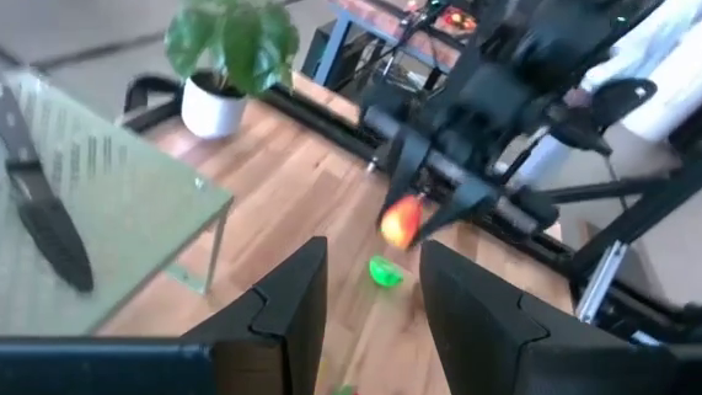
Measured from the camera, the small red-orange ball at (400, 222) is 0.30 m away.
Measured from the camera, the spot at (107, 1) is 2.64 m away.
Measured from the camera, the spot at (173, 26) is 0.48 m away.
Measured from the camera, the spot at (153, 62) is 2.33 m away.
Measured from the camera, the spot at (358, 282) is 0.53 m away.
